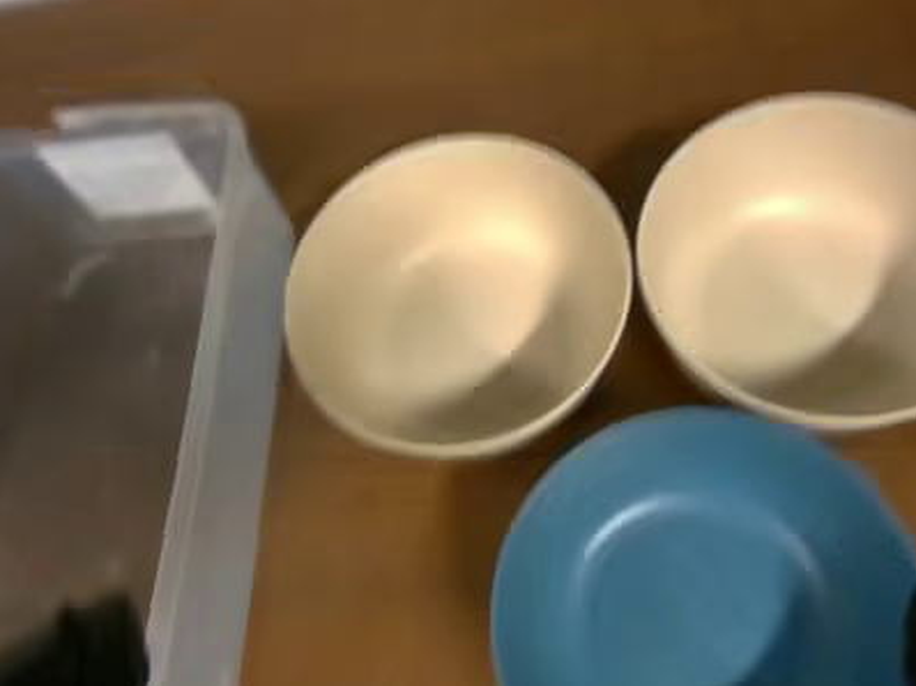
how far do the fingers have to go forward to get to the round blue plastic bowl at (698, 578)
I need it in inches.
I'd say 8.1 in.
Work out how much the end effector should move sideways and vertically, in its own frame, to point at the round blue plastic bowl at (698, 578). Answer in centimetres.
It's 9.1 cm right and 17.1 cm down.
